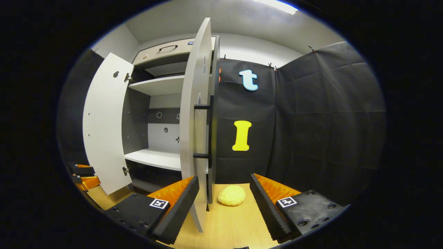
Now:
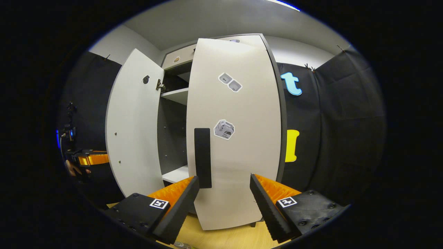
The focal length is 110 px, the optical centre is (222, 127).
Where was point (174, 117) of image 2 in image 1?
[136, 105]
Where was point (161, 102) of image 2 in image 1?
[127, 91]
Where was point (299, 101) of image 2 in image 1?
[253, 96]
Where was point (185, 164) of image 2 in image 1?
[146, 147]
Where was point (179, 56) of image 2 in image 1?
[147, 54]
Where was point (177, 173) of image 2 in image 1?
[139, 154]
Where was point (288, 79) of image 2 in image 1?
[246, 75]
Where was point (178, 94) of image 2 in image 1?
[143, 84]
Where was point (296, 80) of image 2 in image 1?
[254, 77]
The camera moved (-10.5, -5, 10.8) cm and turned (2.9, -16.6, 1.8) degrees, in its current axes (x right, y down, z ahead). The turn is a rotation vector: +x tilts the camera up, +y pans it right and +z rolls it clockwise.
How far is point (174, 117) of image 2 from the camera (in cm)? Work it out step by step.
In image 1: (136, 105)
Lens distortion: too large to triangulate
Estimated depth ≈ 55.1 cm
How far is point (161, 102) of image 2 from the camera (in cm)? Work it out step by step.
In image 1: (127, 91)
Lens distortion: too large to triangulate
Estimated depth ≈ 45.4 cm
